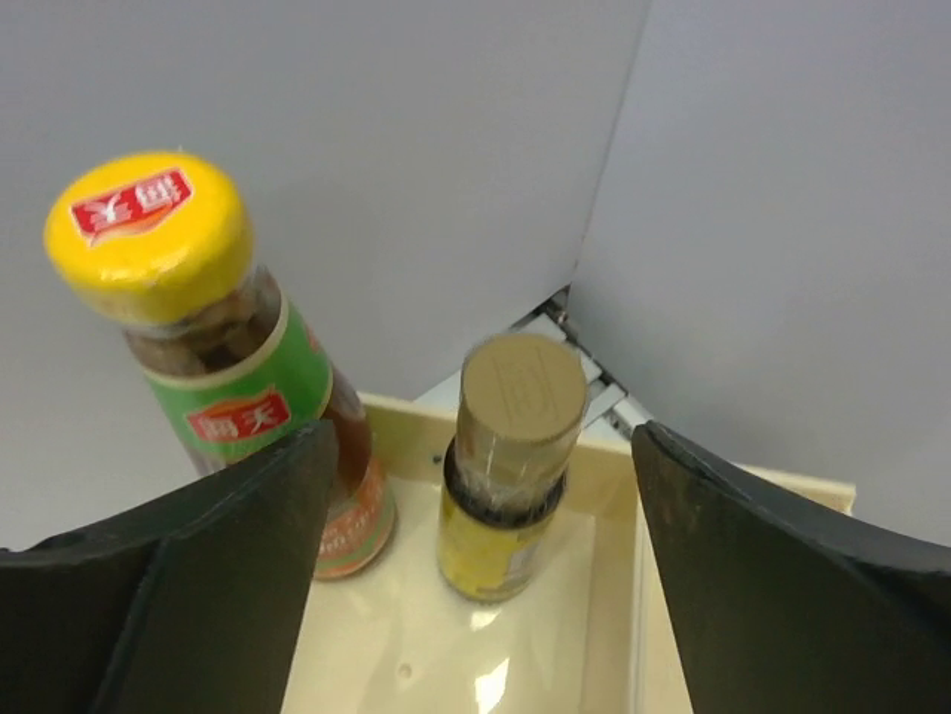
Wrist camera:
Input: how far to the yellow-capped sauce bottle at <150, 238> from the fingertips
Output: around 86mm
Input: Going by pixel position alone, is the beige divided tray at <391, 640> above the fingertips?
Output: no
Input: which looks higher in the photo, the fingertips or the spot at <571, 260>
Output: the spot at <571, 260>
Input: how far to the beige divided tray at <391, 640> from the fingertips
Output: around 135mm
